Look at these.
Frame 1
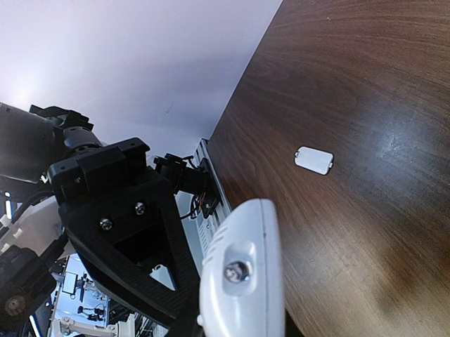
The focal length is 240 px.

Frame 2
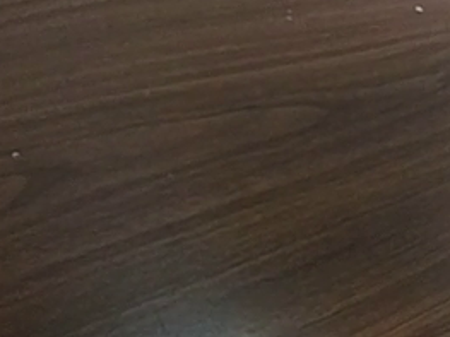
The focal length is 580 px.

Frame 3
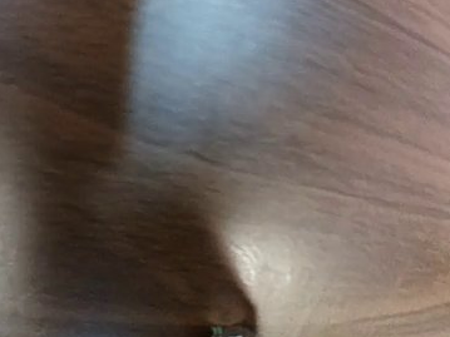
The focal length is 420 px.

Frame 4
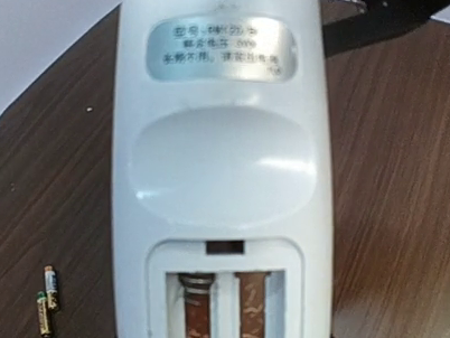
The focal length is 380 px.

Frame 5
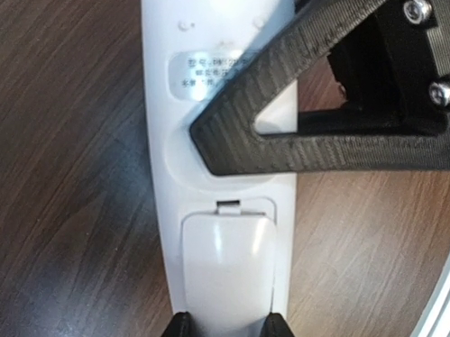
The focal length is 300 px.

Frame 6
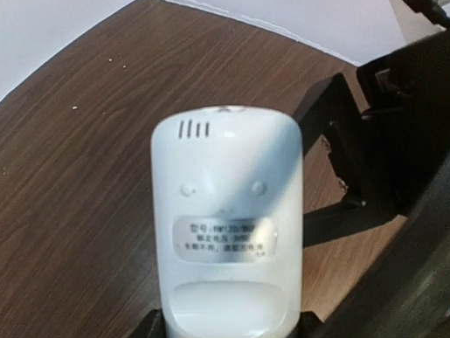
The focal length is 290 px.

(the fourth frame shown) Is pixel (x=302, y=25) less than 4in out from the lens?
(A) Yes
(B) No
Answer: A
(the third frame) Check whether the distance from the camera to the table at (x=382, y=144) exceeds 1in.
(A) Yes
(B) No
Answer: A
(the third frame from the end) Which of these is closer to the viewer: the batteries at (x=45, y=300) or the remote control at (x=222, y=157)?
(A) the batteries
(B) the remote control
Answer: B
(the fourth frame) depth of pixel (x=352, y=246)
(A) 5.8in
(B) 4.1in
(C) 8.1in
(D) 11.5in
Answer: D
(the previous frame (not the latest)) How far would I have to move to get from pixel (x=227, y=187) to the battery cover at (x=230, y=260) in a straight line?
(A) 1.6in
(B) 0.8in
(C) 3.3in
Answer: B
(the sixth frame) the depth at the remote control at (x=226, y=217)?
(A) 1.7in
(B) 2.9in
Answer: B
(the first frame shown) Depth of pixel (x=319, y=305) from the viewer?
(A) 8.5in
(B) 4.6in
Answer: A
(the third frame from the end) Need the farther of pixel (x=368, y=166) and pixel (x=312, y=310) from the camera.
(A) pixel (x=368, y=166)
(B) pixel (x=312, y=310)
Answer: A
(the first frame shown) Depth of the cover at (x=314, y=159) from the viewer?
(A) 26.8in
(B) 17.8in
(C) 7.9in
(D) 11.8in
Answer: D
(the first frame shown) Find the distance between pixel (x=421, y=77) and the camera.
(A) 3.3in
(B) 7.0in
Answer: B
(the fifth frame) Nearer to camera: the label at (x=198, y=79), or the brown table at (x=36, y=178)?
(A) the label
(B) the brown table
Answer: A
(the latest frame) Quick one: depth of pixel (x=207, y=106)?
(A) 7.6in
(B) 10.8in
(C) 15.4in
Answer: C
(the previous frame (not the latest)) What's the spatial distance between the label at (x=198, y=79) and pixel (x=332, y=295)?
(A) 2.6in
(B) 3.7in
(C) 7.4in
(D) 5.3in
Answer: C
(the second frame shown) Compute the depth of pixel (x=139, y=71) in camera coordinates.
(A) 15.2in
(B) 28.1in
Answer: A
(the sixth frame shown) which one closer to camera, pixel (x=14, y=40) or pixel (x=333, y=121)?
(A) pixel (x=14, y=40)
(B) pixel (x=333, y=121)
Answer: B
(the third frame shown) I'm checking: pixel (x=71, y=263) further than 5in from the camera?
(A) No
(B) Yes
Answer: A
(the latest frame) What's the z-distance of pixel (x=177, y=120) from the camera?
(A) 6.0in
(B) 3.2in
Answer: B
